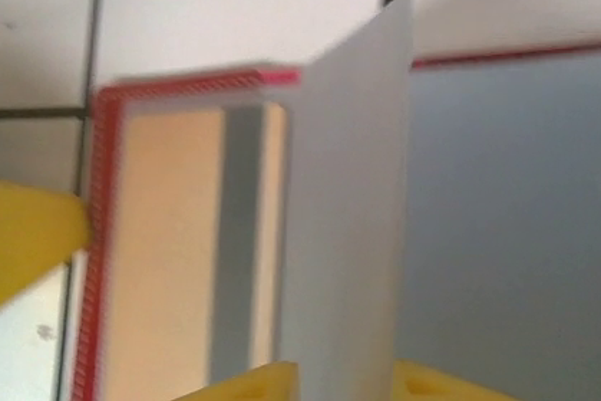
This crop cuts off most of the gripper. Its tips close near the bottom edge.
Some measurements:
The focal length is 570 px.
From the wrist camera view, how far is the yellow-orange credit card at (174, 246) from the fingertips?
A. 4.1 inches
B. 2.7 inches
B.
